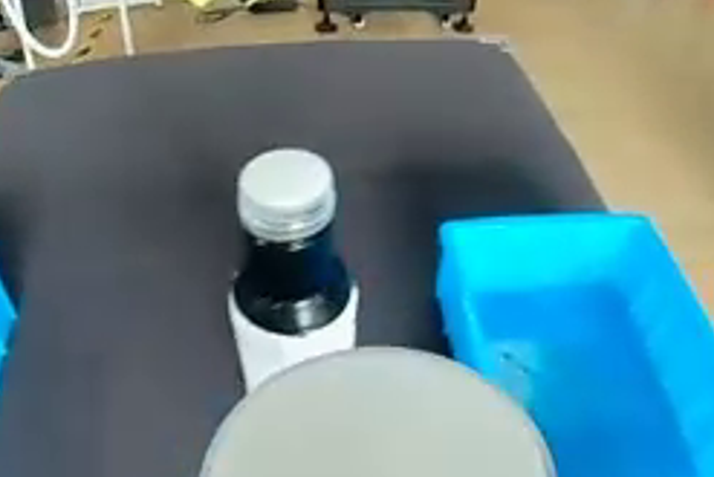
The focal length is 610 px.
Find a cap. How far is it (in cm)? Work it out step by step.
Pixel: (284, 189)
Edge pixels: (238, 196), (336, 196)
Span in pixels = 336 − 238 = 98 px
True span ≈ 4.1 cm
Distance = focal length × true span / span in pixels = 610 × 4.1 / 98 = 25.5 cm
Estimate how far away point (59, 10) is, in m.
2.39
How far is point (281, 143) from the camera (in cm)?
59.8
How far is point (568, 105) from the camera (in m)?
2.19
